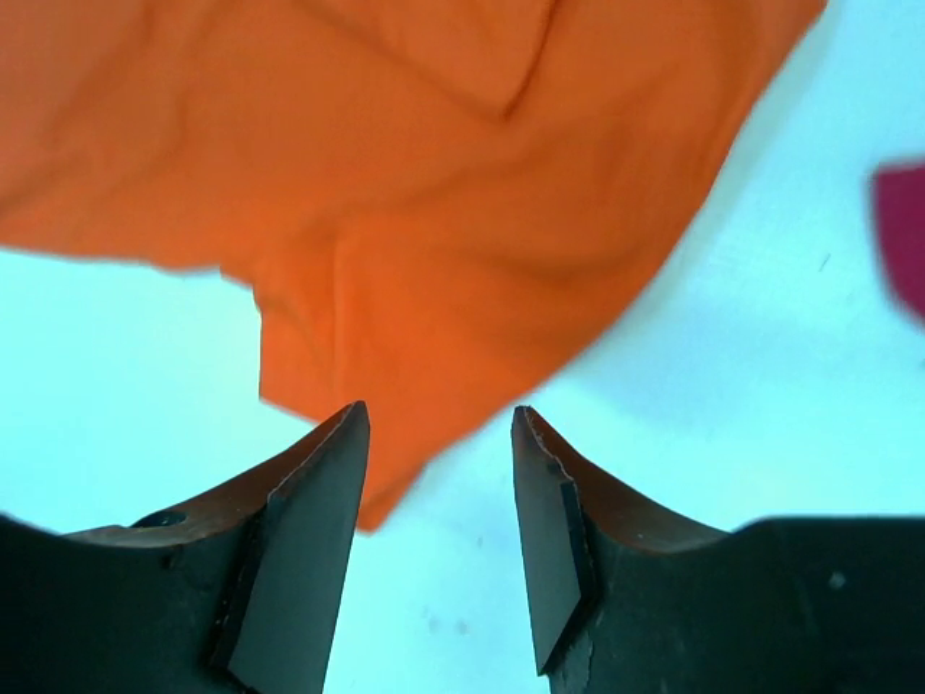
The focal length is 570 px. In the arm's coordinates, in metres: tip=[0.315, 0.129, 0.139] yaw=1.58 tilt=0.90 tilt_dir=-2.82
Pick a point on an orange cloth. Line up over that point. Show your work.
Orange cloth: at (444, 187)
Where the gripper would land: (543, 382)
Error right in the picture ≈ -0.048 m
Error up in the picture ≈ 0.091 m
Picture right, in the arm's axes = (cos(yaw), sin(yaw)) = (cos(1.58), sin(1.58)) = (-0.009, 1.000)
Picture up, in the arm's axes = (-sin(yaw), cos(yaw)) = (-1.000, -0.009)
Move = error right · picture right + error up · picture up = -0.048 · (-0.009, 1.000) + 0.091 · (-1.000, -0.009) = (-0.091, -0.049) m
New position = tip + move = (0.315, 0.129) + (-0.091, -0.049) = (0.224, 0.080) m
Length of the move = √((-0.091)² + (-0.049)²) = 0.103 m
Lined up already (within 0.02 m)? 0.103 ≥ 0.02, so no
